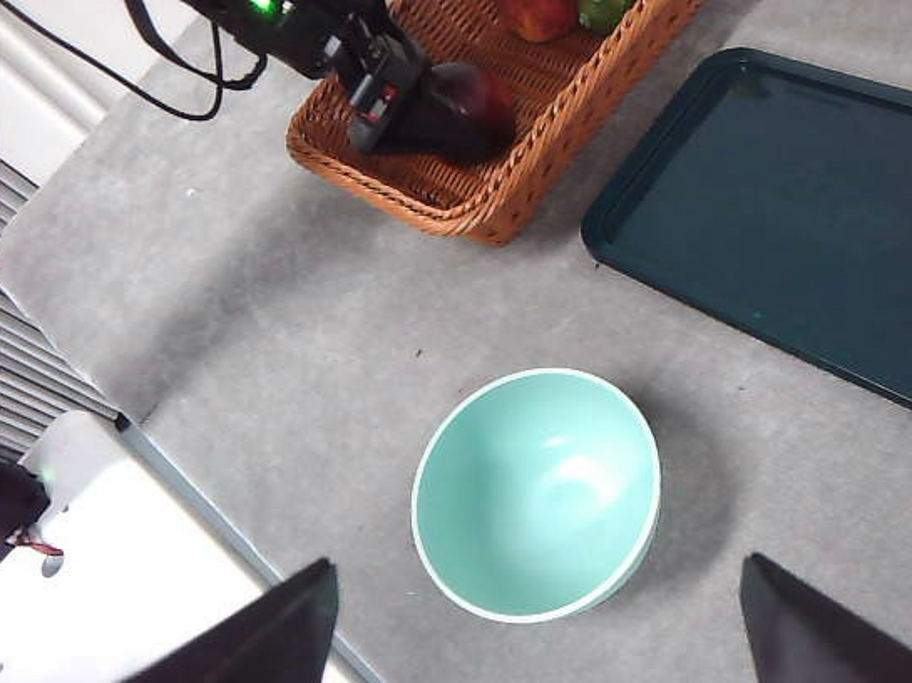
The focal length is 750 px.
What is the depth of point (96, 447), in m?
0.532
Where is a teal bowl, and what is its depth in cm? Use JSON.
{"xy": [534, 506], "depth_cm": 38.9}
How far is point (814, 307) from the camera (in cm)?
38.2
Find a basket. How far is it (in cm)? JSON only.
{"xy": [553, 112], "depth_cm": 41.6}
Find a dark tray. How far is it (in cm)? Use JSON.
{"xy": [857, 221], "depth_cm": 39.3}
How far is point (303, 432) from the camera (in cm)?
47.2
